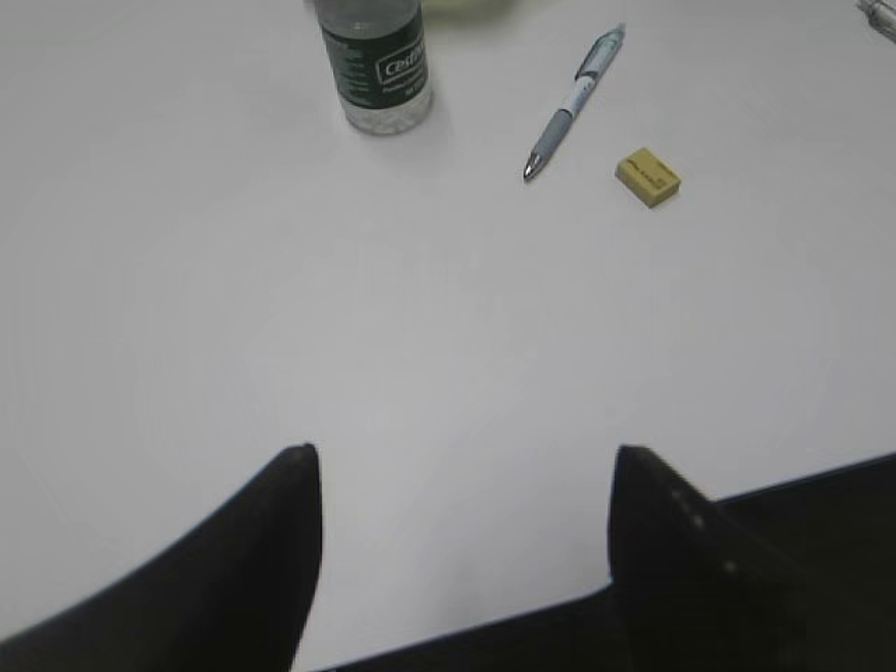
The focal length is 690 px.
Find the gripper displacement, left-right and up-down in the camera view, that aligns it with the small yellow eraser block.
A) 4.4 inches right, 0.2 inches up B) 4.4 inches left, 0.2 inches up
A)
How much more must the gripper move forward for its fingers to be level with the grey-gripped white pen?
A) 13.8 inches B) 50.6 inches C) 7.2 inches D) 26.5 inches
A)
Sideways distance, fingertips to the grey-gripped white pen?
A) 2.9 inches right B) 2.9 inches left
A)
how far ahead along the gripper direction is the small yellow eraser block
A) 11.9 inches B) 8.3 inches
A)
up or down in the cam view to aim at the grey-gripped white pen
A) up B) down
A)
